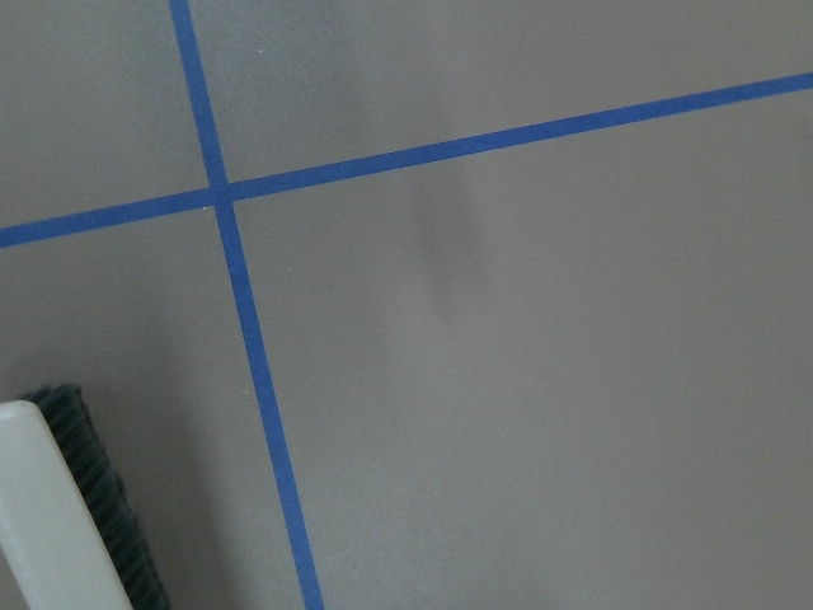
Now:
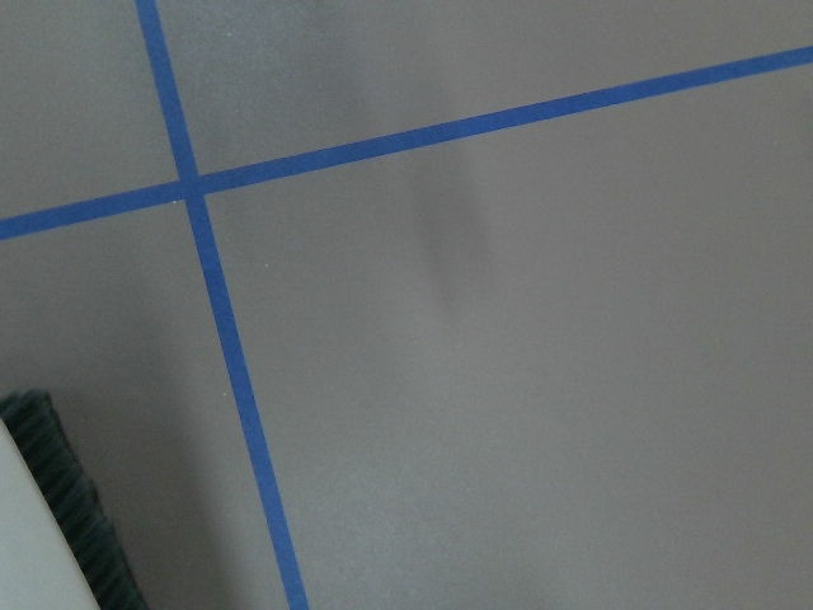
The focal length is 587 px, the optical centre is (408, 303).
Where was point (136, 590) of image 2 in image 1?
[157, 580]
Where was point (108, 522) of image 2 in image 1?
[132, 514]
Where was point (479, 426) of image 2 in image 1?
[490, 428]
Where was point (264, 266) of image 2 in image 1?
[288, 270]
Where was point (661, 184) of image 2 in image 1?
[666, 200]
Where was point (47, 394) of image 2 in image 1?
[78, 388]
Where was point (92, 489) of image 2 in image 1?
[117, 481]
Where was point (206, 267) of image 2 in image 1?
[232, 270]
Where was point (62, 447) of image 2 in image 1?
[91, 440]
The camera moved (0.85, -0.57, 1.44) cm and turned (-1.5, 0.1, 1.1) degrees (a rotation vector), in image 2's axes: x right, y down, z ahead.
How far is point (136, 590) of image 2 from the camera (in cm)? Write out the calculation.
Same point in image 1: (157, 580)
Lens distortion: small
Corrected for the turn = (157, 580) rotated by (1.5, -0.1, -1.1) degrees = (164, 566)
Parallax in x = 164 - 136 = 28 px
Pixels from centre = 164 - 408 = -244 px
Depth = (focal length * move right - pixels from centre * move ahead) / parallax = (587 * 0.85 - (-244) * 1.44) / 28 = (498.95 - (-351.36)) / 28 = 850.31 / 28 = 30.4 cm
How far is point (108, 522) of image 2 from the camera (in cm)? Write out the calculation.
Same point in image 1: (132, 514)
Lens distortion: small
Corrected for the turn = (132, 514) rotated by (1.5, -0.1, -1.1) degrees = (137, 502)
Parallax in x = 137 - 108 = 29 px
Pixels from centre = 137 - 408 = -271 px
Depth = (focal length * move right - pixels from centre * move ahead) / parallax = (587 * 0.85 - (-271) * 1.44) / 29 = (498.95 - (-390.24)) / 29 = 889.19 / 29 = 30.7 cm
